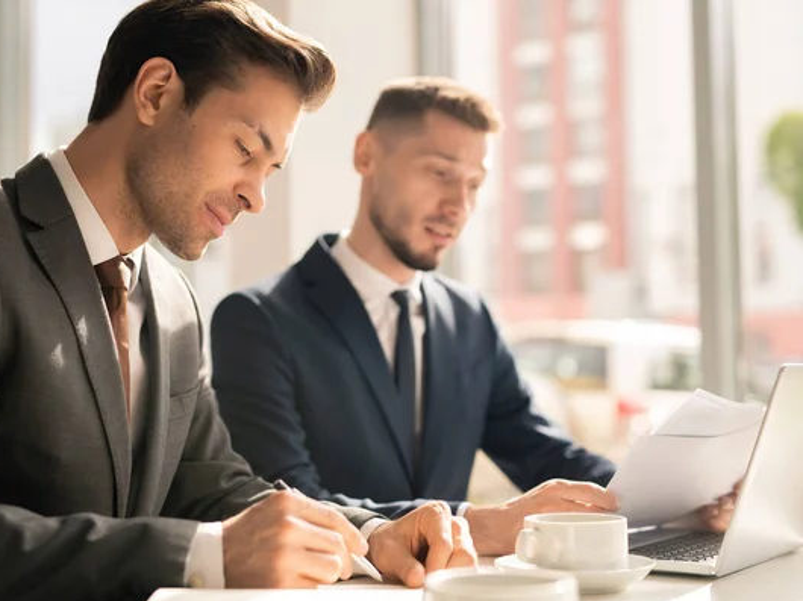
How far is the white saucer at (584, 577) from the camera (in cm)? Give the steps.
Opposite edges: (494, 565), (654, 565)
Real size ≈ 17.8 cm
Size in the image = 654 - 494 = 160 px
Focal length ≈ 1130 px
Depth = focal length * real size / size in the image = 1130 * 17.8 / 160 = 125.7 cm
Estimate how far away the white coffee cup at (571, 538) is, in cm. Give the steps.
Opposite edges: (515, 543), (628, 542)
Real size ≈ 12.7 cm
Size in the image = sqrt((628 - 515)^2 + (543 - 542)^2) = 113 px
Depth = focal length * real size / size in the image = 1130 * 12.7 / 113 = 127.0 cm
